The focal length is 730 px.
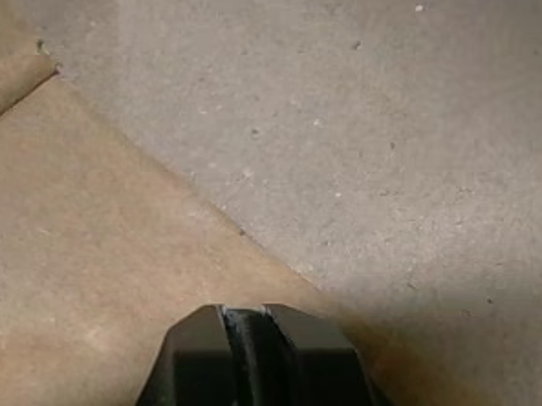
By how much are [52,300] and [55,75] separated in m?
0.038

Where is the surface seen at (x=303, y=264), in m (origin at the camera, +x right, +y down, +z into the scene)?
(0.004, 0.009, 0.107)

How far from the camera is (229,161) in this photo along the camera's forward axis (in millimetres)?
112

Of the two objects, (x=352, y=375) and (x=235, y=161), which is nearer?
(x=352, y=375)

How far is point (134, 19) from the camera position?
4.66 inches

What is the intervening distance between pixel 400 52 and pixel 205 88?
0.031 meters

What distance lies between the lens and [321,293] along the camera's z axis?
0.347 feet

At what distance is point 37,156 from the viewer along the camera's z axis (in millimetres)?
107

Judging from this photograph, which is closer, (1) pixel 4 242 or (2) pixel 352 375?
(2) pixel 352 375

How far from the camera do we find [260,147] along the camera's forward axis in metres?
0.113

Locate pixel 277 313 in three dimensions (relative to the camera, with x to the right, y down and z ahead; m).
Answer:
(0.001, 0.013, 0.087)

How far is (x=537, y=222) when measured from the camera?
0.360 feet

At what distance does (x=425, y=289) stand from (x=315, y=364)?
0.037 m

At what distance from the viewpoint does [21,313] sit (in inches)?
3.78

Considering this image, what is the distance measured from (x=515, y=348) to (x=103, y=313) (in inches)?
2.25

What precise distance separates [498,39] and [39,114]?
73 mm

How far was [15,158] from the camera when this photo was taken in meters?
0.106

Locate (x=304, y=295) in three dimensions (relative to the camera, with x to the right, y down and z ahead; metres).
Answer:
(0.005, 0.014, 0.106)

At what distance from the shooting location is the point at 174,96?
11.5cm

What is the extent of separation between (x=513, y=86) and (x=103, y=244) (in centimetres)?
6.8
